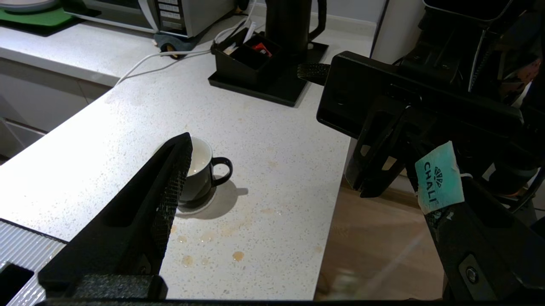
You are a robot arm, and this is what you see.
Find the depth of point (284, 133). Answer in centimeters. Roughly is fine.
Its depth is about 61 centimeters.
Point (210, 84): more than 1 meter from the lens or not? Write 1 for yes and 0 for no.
0
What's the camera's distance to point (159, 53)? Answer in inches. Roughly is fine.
It's about 30 inches away.
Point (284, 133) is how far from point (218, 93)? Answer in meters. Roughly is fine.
approx 0.22 meters
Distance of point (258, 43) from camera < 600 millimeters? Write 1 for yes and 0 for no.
0
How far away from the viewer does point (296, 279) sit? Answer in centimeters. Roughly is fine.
39 centimeters from the camera.
